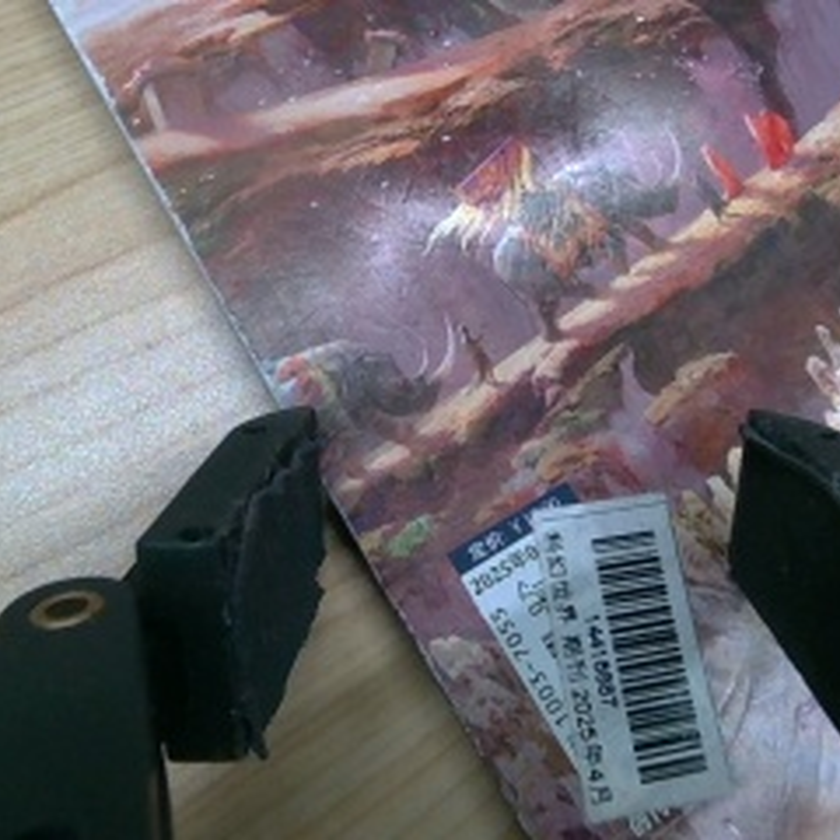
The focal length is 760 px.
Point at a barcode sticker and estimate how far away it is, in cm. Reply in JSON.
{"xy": [642, 719], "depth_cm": 9.0}
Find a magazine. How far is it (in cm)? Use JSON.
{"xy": [575, 225], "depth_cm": 11.0}
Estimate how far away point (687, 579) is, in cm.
9.6
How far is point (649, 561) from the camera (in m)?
0.096
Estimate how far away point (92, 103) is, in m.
0.123
